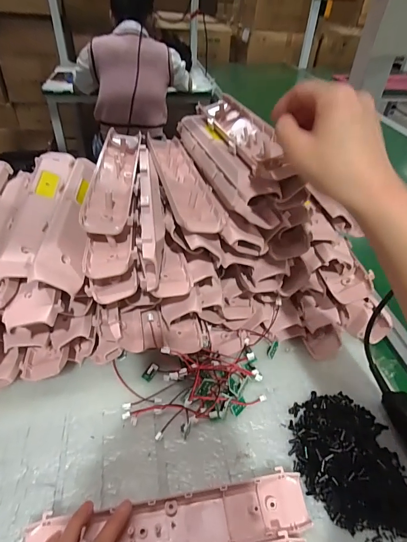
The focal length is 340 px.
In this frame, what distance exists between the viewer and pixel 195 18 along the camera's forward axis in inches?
76.93

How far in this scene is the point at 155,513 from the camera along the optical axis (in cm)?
34.2

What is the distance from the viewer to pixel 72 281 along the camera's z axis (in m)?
0.346

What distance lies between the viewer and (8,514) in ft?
1.120

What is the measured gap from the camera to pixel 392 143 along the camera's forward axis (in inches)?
50.21

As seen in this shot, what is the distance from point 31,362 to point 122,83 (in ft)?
4.151

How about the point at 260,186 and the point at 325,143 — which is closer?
the point at 325,143

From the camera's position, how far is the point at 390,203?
232mm

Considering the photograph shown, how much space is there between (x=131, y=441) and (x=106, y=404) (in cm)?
5.9

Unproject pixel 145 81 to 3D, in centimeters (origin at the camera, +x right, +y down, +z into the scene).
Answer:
(-23.7, -77.1, 136.1)

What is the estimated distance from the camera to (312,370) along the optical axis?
19.12 inches

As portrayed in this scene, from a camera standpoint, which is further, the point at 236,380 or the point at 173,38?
the point at 173,38

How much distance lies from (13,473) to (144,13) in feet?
5.264

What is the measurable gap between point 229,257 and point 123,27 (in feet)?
4.451

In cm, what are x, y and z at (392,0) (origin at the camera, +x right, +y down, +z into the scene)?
(22.4, -32.1, 39.7)

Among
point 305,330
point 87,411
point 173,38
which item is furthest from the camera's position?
point 173,38

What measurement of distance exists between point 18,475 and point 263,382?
0.312 metres

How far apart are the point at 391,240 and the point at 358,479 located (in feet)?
0.931

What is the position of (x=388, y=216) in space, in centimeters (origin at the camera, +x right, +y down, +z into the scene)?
(12.8, -3.7, 23.2)

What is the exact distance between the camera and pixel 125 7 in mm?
1324

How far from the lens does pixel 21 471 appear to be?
372 millimetres

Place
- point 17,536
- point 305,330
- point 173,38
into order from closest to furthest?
point 17,536 < point 305,330 < point 173,38

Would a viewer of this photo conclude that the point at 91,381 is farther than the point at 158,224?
Yes
